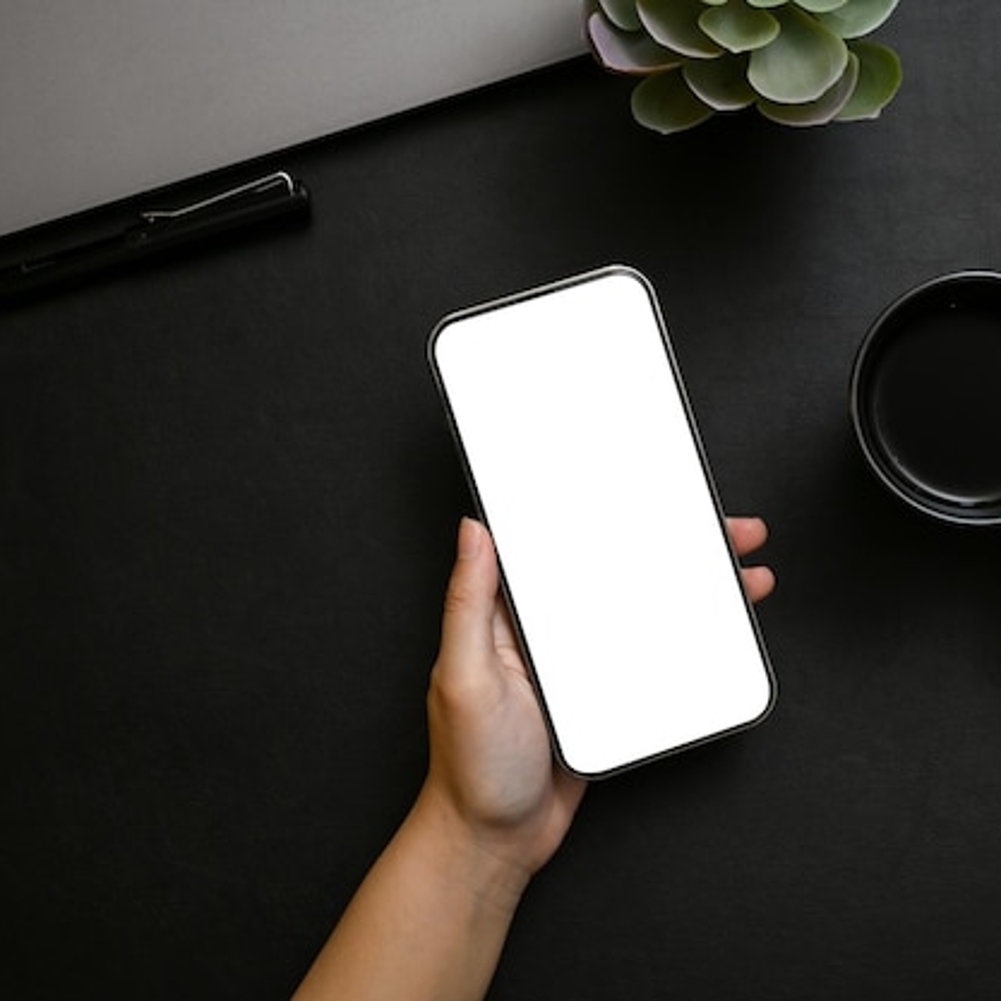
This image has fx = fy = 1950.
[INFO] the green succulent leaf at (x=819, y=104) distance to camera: 578 mm.
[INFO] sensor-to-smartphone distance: 610 mm.
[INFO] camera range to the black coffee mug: 599 mm.
